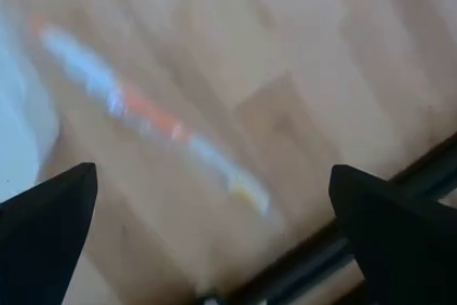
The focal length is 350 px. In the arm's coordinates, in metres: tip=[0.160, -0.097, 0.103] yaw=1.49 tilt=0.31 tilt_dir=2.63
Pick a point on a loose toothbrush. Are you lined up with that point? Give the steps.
Loose toothbrush: pixel (149, 121)
Spot straight below the gripper: (174, 133)
Gap right in the image ≈ -0.016 m
Gap up in the image ≈ 0.007 m
Image right, in the arm's axes = (cos(yaw), sin(yaw)) = (cos(1.49), sin(1.49)) = (0.081, 0.997)
Image up, in the arm's axes = (-sin(yaw), cos(yaw)) = (-0.997, 0.081)
Move = gap right · image right + gap up · image up = -0.016 · (0.081, 0.997) + 0.007 · (-0.997, 0.081) = (-0.008, -0.015) m
Goal = tip + move = (0.160, -0.097) + (-0.008, -0.015) = (0.152, -0.112) m
Distance to move = √((-0.008)² + (-0.015)²) = 0.017 m
Lined up (within 0.02 m)? 0.017 < 0.02, so yes
